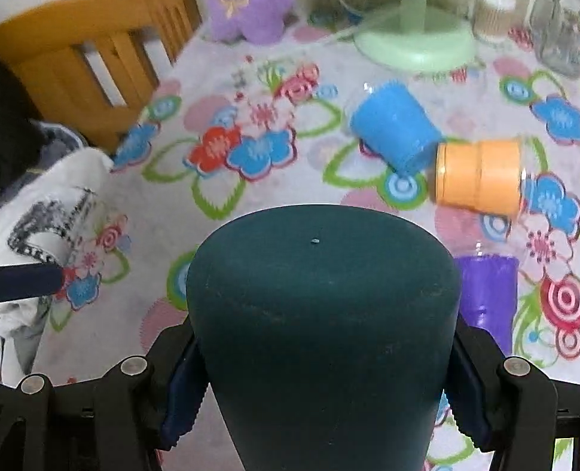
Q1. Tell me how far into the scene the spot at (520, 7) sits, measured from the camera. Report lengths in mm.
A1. About 423 mm.

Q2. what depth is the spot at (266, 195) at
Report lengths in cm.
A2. About 34.9 cm.

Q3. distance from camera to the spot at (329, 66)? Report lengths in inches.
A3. About 17.3 in.

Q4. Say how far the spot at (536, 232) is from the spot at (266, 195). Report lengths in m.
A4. About 0.257 m.

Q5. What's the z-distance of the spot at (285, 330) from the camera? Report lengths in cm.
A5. About 6.9 cm.

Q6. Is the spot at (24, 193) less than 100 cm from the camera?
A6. Yes.

